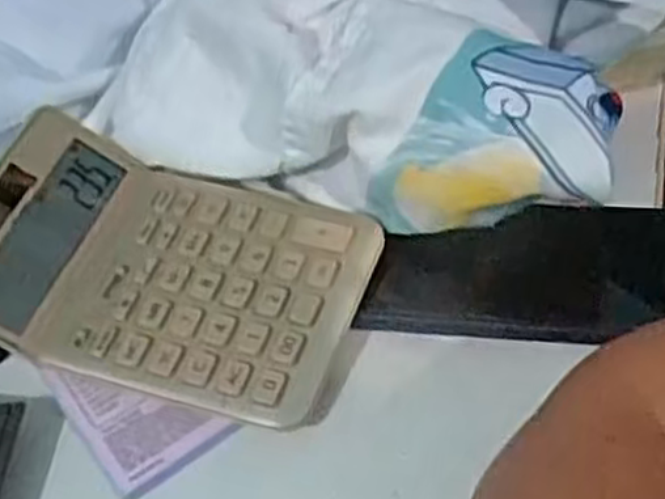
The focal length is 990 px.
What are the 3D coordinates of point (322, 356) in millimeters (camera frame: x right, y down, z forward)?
(-4, 43, 403)

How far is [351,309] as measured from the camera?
41.4cm

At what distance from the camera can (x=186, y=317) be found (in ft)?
1.382

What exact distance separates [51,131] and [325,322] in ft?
0.526

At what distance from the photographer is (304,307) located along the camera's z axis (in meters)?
0.414

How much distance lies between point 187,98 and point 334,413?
0.168 meters

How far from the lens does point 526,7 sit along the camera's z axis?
1.488ft

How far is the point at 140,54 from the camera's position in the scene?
0.481 metres

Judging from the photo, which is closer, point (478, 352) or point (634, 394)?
point (634, 394)

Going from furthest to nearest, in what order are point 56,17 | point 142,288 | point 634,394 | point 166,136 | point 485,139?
point 56,17 > point 166,136 > point 142,288 > point 485,139 > point 634,394

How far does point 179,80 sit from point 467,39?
5.68 inches

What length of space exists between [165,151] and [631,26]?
23.5 cm

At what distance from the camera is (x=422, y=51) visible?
1.371ft

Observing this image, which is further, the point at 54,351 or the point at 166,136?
the point at 166,136

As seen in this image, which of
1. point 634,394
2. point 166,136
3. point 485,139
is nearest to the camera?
point 634,394

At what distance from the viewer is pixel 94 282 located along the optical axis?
439 millimetres

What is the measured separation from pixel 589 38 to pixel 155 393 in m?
0.269

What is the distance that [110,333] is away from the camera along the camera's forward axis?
423 mm

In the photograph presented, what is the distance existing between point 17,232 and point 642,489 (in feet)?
0.941

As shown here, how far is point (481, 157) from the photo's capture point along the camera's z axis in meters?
0.393

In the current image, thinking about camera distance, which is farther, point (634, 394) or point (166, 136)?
point (166, 136)

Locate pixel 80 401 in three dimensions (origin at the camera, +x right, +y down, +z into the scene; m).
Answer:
(-0.104, 0.063, 0.419)

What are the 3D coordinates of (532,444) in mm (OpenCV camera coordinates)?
(62, 61, 306)
